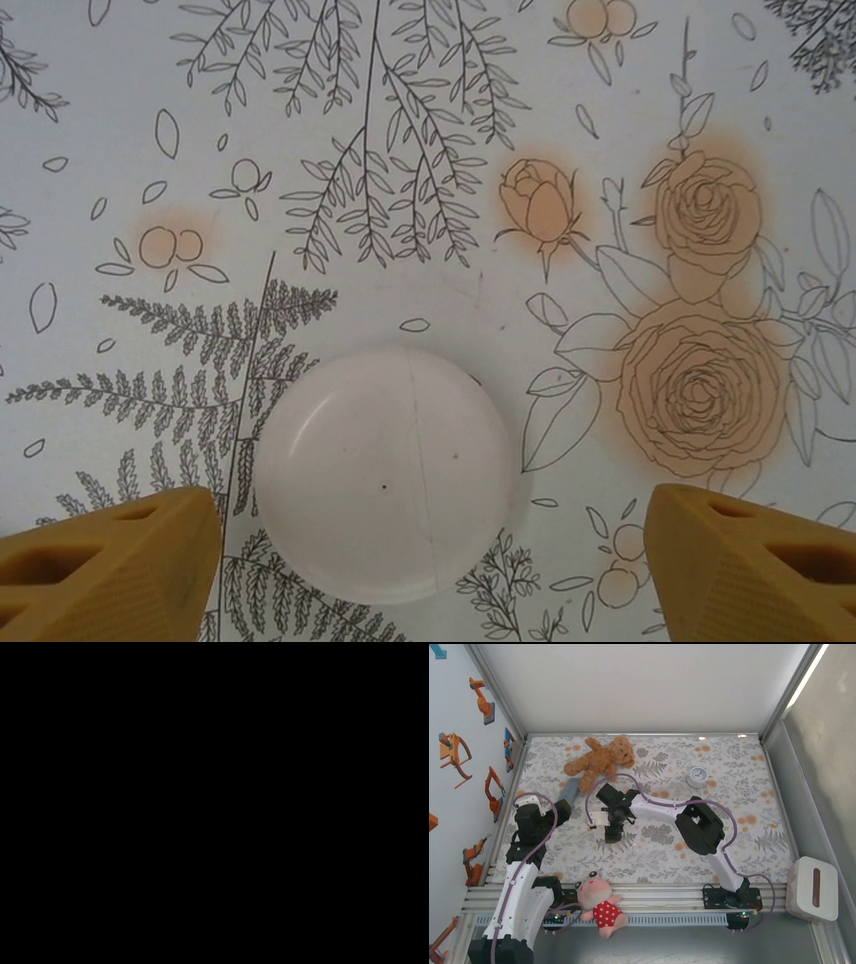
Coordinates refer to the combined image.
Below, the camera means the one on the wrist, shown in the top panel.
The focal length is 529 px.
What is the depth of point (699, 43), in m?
0.123
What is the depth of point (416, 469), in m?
0.109
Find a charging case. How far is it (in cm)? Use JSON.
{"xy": [389, 469], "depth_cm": 10.9}
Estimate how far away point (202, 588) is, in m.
0.089
